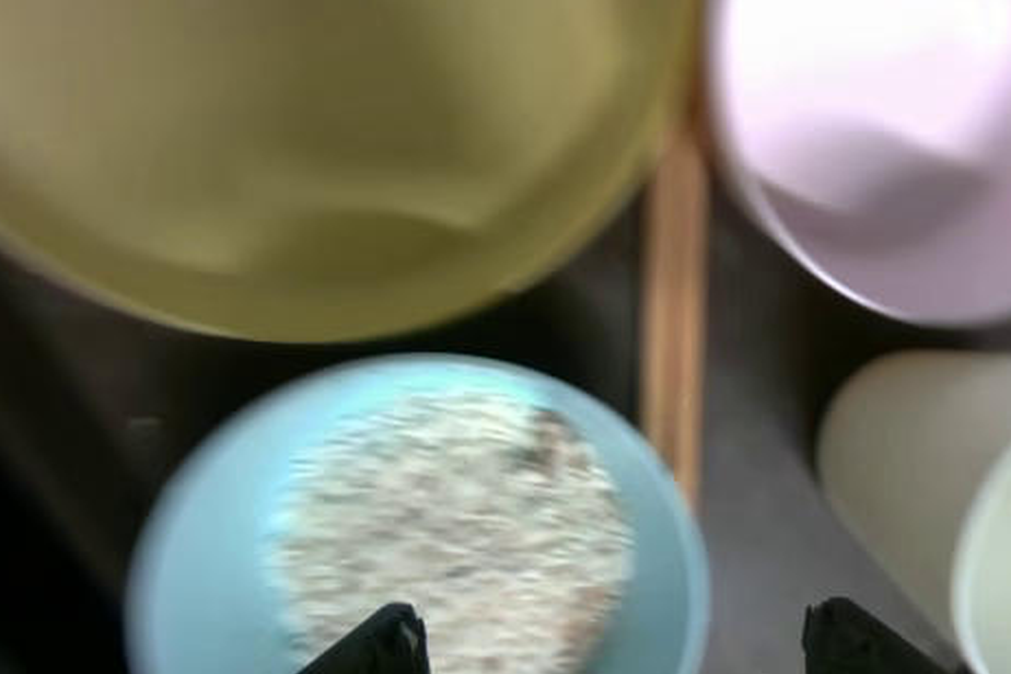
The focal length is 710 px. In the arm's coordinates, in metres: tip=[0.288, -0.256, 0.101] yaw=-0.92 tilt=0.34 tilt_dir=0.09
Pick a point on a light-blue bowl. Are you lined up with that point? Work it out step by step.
Light-blue bowl: pixel (206, 640)
Spot straight below the gripper: (536, 450)
Error right in the picture: about -0.074 m
Error up in the picture: about -0.030 m
Picture right, in the arm's axes = (cos(yaw), sin(yaw)) = (cos(-0.92), sin(-0.92)) = (0.606, -0.796)
Picture up, in the arm's axes = (-sin(yaw), cos(yaw)) = (0.796, 0.606)
Move = error right * picture right + error up * picture up = -0.074 * (0.606, -0.796) + (-0.030) * (0.796, 0.606) = (-0.069, 0.041) m
Target = tip + move = (0.288, -0.256) + (-0.069, 0.041) = (0.219, -0.215) m
Distance to move = sqrt((-0.069)^2 + 0.041^2) = 0.080 m
Lined up (within 0.02 m)? 0.080 >= 0.02, so no
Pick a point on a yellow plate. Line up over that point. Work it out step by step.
Yellow plate: pixel (285, 165)
Spot straight below the gripper: (536, 450)
Error right in the picture: about -0.061 m
Error up in the picture: about 0.074 m
Picture right, in the arm's axes = (cos(yaw), sin(yaw)) = (cos(-0.92), sin(-0.92)) = (0.606, -0.796)
Picture up, in the arm's axes = (-sin(yaw), cos(yaw)) = (0.796, 0.606)
Move = error right * picture right + error up * picture up = -0.061 * (0.606, -0.796) + 0.074 * (0.796, 0.606) = (0.022, 0.093) m
Target = tip + move = (0.288, -0.256) + (0.022, 0.093) = (0.310, -0.163) m
Distance to move = sqrt(0.022^2 + 0.093^2) = 0.096 m
Lined up before the move (within 0.02 m)? 0.096 >= 0.02, so no
